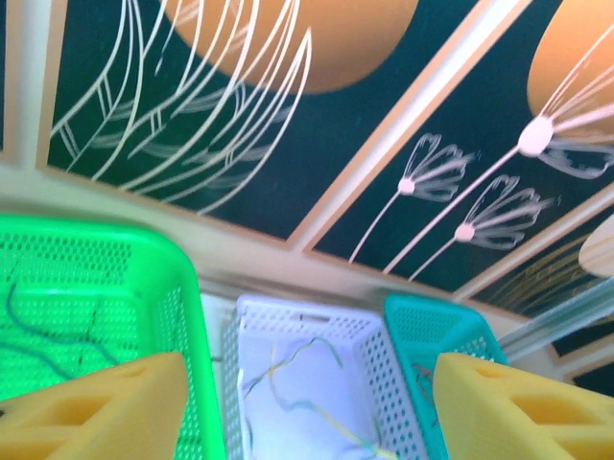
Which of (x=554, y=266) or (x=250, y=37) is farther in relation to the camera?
(x=554, y=266)

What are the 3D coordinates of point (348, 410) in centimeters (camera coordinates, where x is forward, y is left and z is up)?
(55.9, -6.4, -26.4)

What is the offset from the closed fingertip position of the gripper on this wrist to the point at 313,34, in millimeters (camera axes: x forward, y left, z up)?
(252, -6, 216)

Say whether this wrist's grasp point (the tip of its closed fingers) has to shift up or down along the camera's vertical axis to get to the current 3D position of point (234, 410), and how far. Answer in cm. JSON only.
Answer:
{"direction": "down", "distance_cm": 16.7}

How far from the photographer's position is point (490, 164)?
1.567 feet

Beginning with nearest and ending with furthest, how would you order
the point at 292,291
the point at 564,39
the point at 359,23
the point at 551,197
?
the point at 359,23, the point at 564,39, the point at 551,197, the point at 292,291

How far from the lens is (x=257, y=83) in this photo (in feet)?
1.236

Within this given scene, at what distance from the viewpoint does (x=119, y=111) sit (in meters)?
0.385

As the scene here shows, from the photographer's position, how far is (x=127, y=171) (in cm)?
44.0

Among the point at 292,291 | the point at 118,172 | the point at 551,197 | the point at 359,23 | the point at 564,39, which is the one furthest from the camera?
the point at 292,291

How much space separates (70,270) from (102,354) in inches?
4.12

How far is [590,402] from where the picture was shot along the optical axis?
6.6 centimetres

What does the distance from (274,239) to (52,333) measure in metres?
0.291

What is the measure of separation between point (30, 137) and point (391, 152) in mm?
398

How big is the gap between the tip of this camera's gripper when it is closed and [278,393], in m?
0.468

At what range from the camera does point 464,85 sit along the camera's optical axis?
1.297ft

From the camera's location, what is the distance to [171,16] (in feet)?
1.068

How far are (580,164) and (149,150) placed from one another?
21.20 inches

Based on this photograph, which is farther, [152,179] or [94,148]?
[152,179]

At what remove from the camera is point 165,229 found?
51.5cm

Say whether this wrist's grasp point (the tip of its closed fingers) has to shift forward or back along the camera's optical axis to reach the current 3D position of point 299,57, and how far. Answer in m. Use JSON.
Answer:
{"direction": "forward", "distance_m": 0.266}

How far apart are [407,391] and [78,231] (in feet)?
1.529

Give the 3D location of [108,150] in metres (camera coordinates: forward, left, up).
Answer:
(0.418, 0.218, 0.090)

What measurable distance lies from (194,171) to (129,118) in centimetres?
8.9

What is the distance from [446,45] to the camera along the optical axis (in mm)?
362

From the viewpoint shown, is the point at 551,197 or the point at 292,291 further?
the point at 292,291

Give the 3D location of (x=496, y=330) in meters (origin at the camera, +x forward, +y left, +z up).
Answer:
(0.832, -0.423, -0.217)
